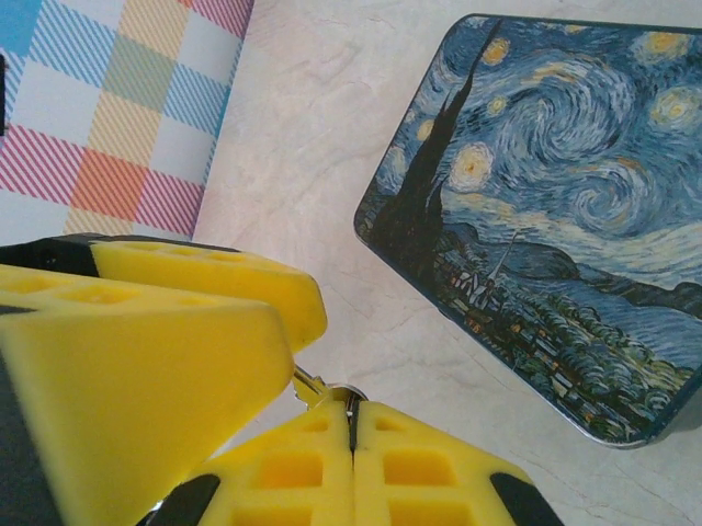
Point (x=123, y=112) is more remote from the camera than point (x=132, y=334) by 58 cm.
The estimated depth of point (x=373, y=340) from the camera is 33 cm.
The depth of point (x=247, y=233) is 52 cm.
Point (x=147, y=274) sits 11 cm from the camera.
